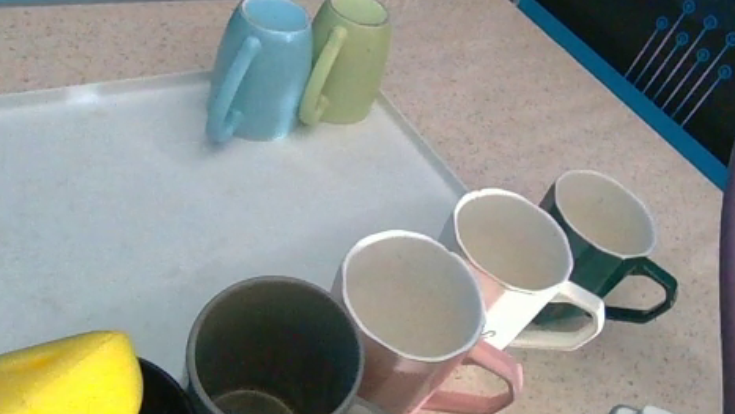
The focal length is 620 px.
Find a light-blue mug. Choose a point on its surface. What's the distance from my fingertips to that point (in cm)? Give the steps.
Where the fingertips would meet: at (439, 369), depth ≈ 9.3 cm
Light-blue mug: at (262, 73), depth ≈ 48.6 cm
Forward = object depth - fingertip depth = 48.6 - 9.3 = 39.3 cm
Right of the fingertips ≈ -13.5 cm
Down from the fingertips ≈ -9.0 cm
Straight-line distance = sqrt(forward^2 + right^2 + down^2) = sqrt(39.3^2 + (-13.5)^2 + (-9.0)^2) = 42.5 cm
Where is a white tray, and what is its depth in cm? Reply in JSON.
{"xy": [87, 211], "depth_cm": 42.0}
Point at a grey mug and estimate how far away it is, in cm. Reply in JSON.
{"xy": [276, 356], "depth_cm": 34.1}
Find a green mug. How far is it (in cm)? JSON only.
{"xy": [353, 22], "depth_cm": 52.6}
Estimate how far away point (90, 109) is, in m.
0.489
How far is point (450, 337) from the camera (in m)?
0.342
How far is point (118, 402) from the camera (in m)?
0.089
